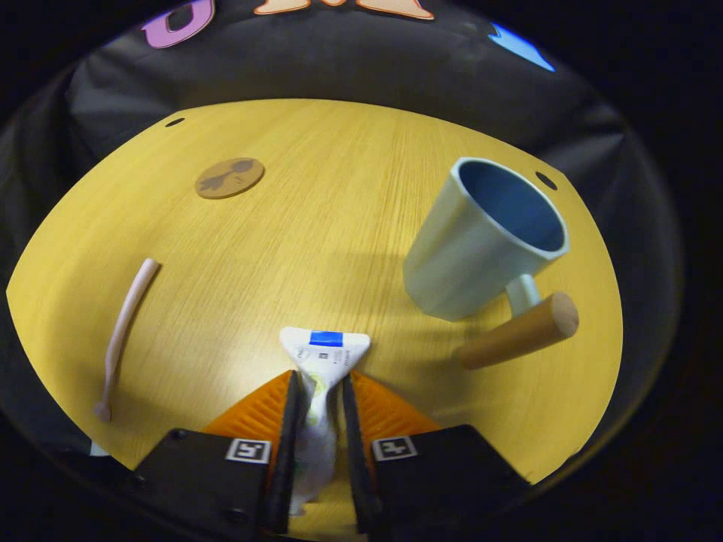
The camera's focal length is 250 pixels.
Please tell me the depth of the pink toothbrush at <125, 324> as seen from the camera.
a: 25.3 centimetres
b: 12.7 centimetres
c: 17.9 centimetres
b

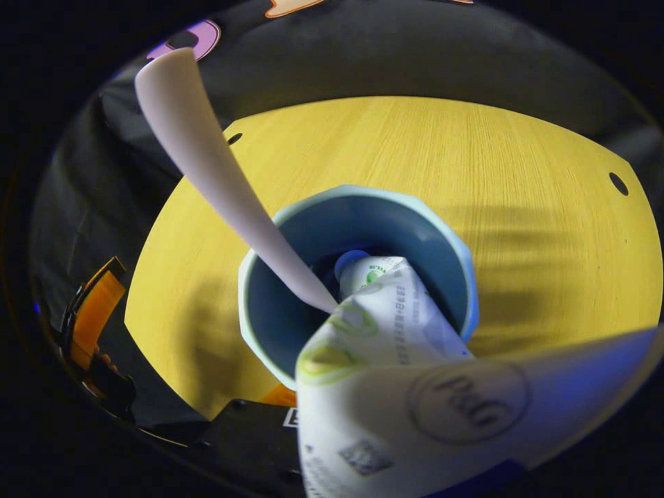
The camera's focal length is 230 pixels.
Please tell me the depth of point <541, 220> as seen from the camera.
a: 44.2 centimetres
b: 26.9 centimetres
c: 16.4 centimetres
c

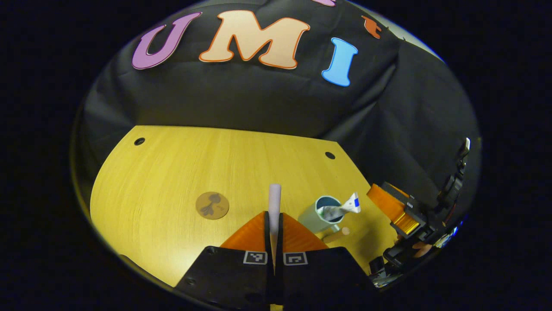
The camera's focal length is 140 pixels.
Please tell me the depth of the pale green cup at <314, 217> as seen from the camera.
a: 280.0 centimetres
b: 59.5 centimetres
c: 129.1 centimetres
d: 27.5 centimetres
d

